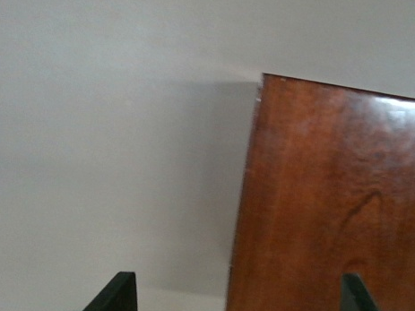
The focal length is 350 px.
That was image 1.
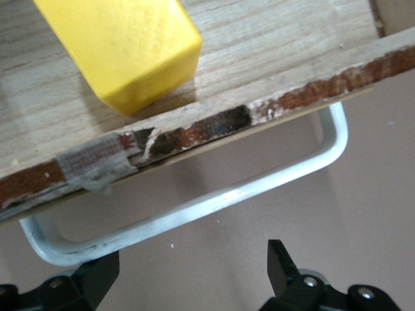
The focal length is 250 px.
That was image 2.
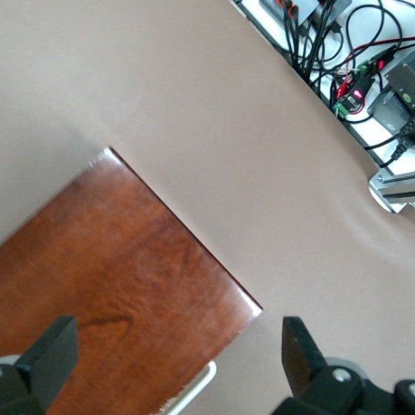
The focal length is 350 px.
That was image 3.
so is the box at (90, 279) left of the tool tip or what Yes.
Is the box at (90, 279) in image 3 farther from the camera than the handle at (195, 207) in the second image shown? Yes.
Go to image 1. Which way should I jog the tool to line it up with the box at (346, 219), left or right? right
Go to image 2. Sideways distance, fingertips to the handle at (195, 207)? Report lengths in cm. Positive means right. 0.3
